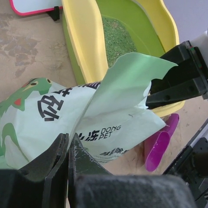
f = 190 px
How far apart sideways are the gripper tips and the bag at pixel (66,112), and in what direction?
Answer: 6 mm to the left
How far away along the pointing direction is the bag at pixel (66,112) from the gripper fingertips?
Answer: 48 mm
